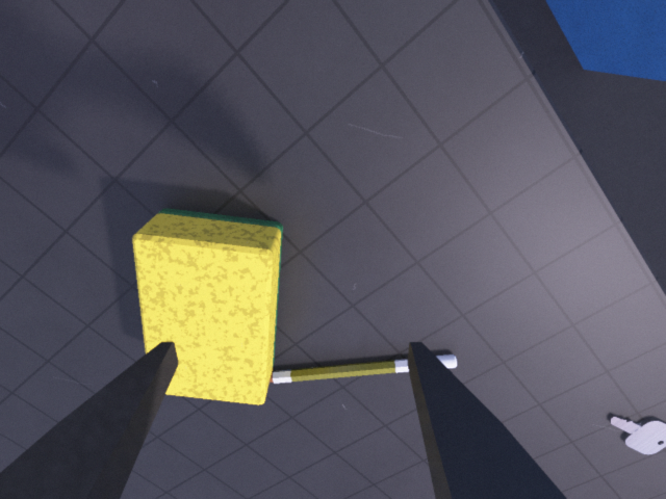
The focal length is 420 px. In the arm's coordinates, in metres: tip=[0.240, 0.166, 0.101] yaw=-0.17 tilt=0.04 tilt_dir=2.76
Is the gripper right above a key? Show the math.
Key: pixel (642, 434)
Spot straight below the gripper: (312, 246)
Error right in the image: about 0.210 m
Error up in the image: about -0.130 m
Image right, in the arm's axes = (cos(yaw), sin(yaw)) = (cos(-0.17), sin(-0.17)) = (0.986, -0.169)
Image up, in the arm's axes = (-sin(yaw), cos(yaw)) = (0.169, 0.986)
Move = error right * image right + error up * image up = 0.210 * (0.986, -0.169) + (-0.130) * (0.169, 0.986) = (0.185, -0.164) m
Goal = tip + move = (0.240, 0.166) + (0.185, -0.164) = (0.425, 0.002) m
Distance to move = sqrt(0.185^2 + (-0.164)^2) = 0.247 m
Lined up (within 0.02 m)? 0.247 >= 0.02, so no
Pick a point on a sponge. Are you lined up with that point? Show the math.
Sponge: pixel (211, 299)
Spot straight below the gripper: (312, 246)
Error right in the image: about -0.045 m
Error up in the image: about -0.012 m
Image right, in the arm's axes = (cos(yaw), sin(yaw)) = (cos(-0.17), sin(-0.17)) = (0.986, -0.169)
Image up, in the arm's axes = (-sin(yaw), cos(yaw)) = (0.169, 0.986)
Move = error right * image right + error up * image up = -0.045 * (0.986, -0.169) + (-0.012) * (0.169, 0.986) = (-0.046, -0.004) m
Goal = tip + move = (0.240, 0.166) + (-0.046, -0.004) = (0.194, 0.162) m
Distance to move = sqrt((-0.046)^2 + (-0.004)^2) = 0.046 m
Lined up (within 0.02 m)? 0.046 >= 0.02, so no
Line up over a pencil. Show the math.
Pencil: pixel (350, 370)
Spot straight below the gripper: (312, 246)
Error right in the image: about 0.021 m
Error up in the image: about -0.080 m
Image right, in the arm's axes = (cos(yaw), sin(yaw)) = (cos(-0.17), sin(-0.17)) = (0.986, -0.169)
Image up, in the arm's axes = (-sin(yaw), cos(yaw)) = (0.169, 0.986)
Move = error right * image right + error up * image up = 0.021 * (0.986, -0.169) + (-0.080) * (0.169, 0.986) = (0.007, -0.082) m
Goal = tip + move = (0.240, 0.166) + (0.007, -0.082) = (0.247, 0.084) m
Distance to move = sqrt(0.007^2 + (-0.082)^2) = 0.082 m
Lined up to begin with (within 0.02 m)? 0.082 >= 0.02, so no
